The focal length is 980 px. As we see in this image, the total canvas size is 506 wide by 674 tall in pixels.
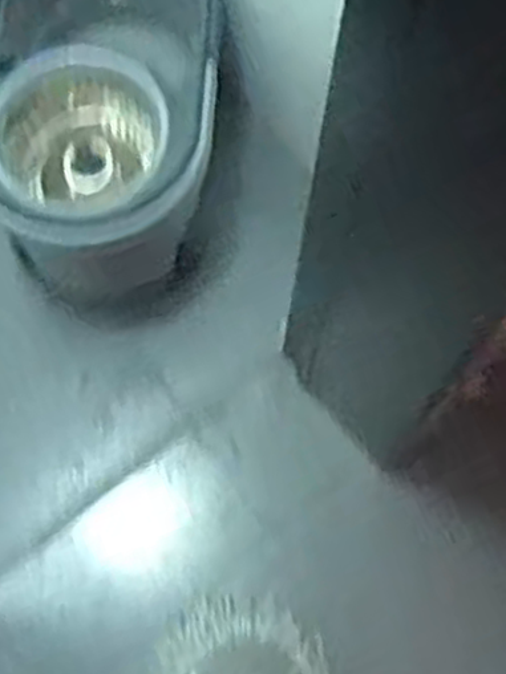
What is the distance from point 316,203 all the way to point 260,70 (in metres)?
0.224

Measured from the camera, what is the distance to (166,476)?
1289mm

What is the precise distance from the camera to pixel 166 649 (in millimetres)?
1157

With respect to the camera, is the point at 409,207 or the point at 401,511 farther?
the point at 401,511

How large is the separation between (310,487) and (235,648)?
0.249 metres

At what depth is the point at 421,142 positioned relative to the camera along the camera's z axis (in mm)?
1091

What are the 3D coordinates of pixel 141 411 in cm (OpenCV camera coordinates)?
(-15.2, 10.2, 132.4)

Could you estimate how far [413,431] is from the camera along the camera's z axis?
1278mm

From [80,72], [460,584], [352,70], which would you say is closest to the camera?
[352,70]

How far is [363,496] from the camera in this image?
130.4cm

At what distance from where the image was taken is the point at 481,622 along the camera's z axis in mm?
1299

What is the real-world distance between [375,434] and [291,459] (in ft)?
0.378

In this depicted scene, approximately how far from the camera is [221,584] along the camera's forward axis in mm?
1255

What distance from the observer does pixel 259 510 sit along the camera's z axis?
50.66 inches

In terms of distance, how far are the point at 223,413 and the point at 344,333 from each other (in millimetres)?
197

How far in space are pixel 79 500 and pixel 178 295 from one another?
309mm

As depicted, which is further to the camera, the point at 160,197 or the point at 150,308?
the point at 150,308

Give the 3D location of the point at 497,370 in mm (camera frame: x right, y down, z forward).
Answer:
(303, 42, 1220)

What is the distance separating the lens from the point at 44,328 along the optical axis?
134.0 centimetres

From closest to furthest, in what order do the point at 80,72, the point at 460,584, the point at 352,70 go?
the point at 352,70
the point at 80,72
the point at 460,584

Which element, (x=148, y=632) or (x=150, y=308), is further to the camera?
(x=150, y=308)

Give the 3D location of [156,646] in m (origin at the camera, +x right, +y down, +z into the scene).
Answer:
(-0.117, 0.373, 1.174)

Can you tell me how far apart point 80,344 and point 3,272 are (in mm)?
145
